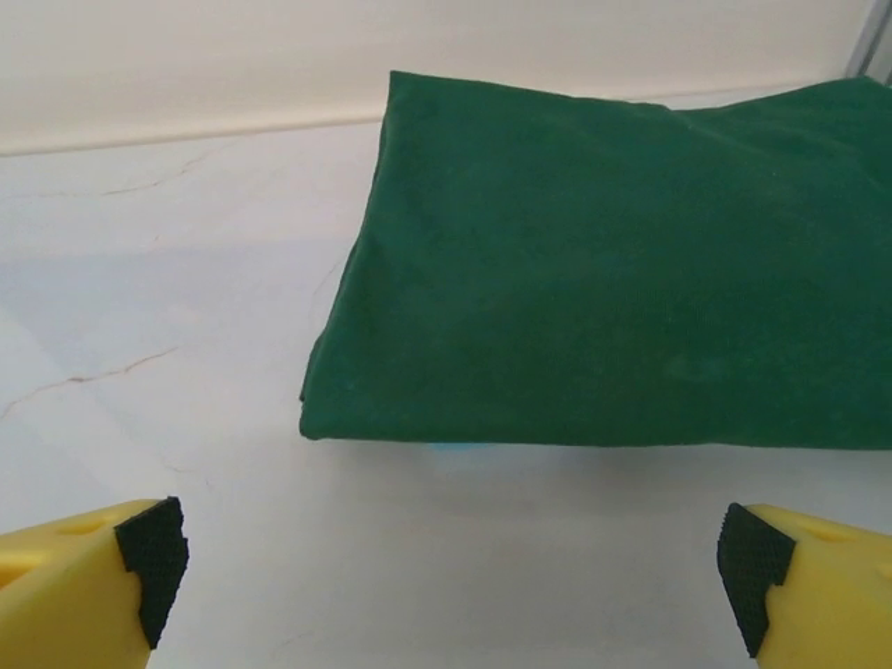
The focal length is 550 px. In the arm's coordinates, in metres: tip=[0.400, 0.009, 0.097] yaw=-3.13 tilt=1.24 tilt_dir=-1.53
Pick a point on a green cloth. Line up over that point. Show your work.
Green cloth: pixel (602, 272)
Where the gripper would land: (473, 660)
Gap right in the picture ≈ 0.052 m
Gap up in the picture ≈ 0.115 m
Picture right, in the arm's axes = (cos(yaw), sin(yaw)) = (cos(-3.13), sin(-3.13)) = (-1.000, -0.012)
Picture up, in the arm's axes = (-sin(yaw), cos(yaw)) = (0.012, -1.000)
Move = gap right × picture right + gap up × picture up = 0.052 × (-1.000, -0.012) + 0.115 × (0.012, -1.000) = (-0.051, -0.116) m
Target = tip + move = (0.400, 0.009) + (-0.051, -0.116) = (0.349, -0.107) m
Length of the move = √((-0.051)² + (-0.116)²) = 0.127 m
Lined up before the move (within 0.02 m)? 0.127 ≥ 0.02, so no
